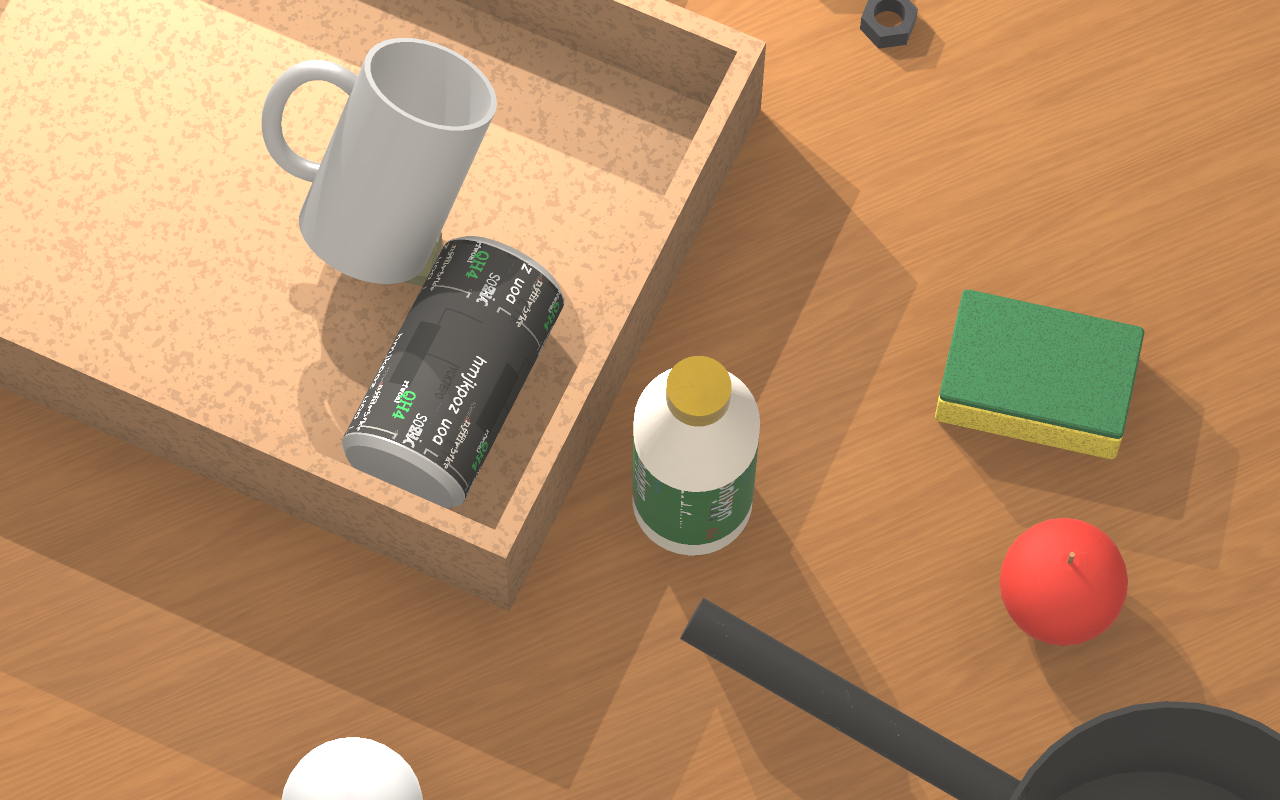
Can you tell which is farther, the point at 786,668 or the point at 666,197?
the point at 666,197

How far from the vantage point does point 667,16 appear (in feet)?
6.66

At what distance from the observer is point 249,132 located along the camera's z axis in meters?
2.08

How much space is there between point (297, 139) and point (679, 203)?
217 millimetres

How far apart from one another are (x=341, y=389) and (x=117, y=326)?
11.8 centimetres

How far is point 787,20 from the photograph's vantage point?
211.3cm

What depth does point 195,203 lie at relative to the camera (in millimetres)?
2067

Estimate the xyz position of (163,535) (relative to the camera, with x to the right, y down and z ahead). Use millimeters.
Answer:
(-234, 66, 2003)

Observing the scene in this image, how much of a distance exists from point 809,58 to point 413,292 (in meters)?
0.24

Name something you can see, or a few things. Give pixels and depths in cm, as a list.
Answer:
- sponge [1039, 374]: 200.2 cm
- mug [386, 155]: 195.4 cm

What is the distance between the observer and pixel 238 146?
2080 millimetres

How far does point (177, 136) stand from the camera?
208.2 centimetres

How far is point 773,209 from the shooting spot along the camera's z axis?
6.798 feet

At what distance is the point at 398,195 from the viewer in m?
1.97

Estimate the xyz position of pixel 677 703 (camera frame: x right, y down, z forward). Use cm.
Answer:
(1.8, 14.6, 197.2)

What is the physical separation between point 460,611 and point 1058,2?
45.3 centimetres
